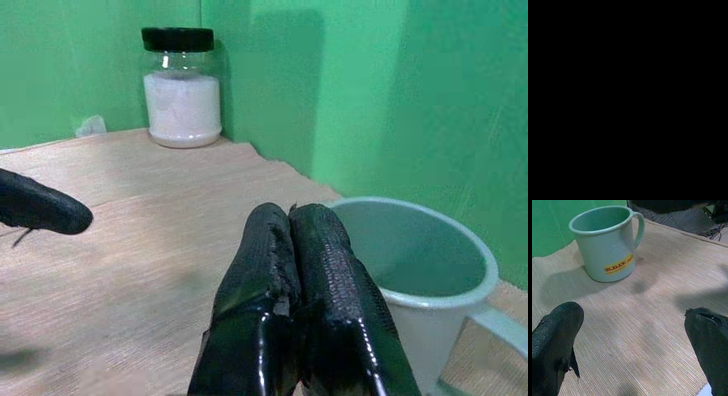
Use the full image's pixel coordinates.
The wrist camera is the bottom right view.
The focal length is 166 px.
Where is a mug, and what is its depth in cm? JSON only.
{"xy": [606, 243], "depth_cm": 19.6}
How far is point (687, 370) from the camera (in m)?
0.148
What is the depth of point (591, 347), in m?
0.178
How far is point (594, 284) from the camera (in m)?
0.245
